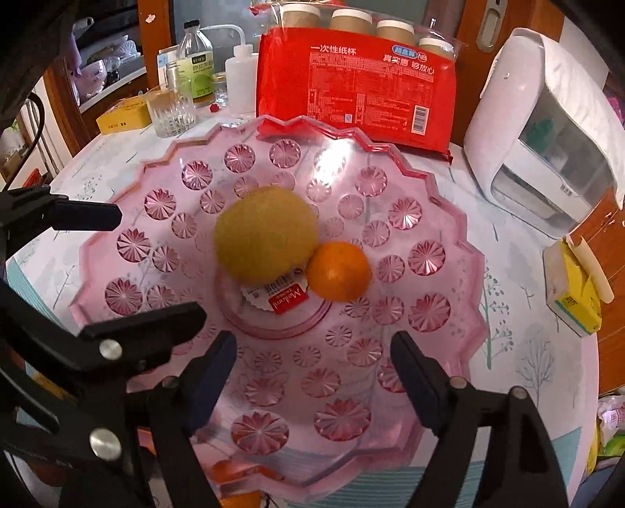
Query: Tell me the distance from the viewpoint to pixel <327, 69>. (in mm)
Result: About 211 mm from the camera.
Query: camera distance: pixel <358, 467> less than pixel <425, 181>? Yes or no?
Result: yes
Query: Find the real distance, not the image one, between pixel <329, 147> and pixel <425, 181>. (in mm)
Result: Roughly 93 mm in a straight line.
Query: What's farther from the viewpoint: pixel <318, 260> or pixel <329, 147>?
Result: Pixel <329, 147> lies farther out.
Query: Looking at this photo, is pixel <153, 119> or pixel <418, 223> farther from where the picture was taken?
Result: That's pixel <153, 119>.
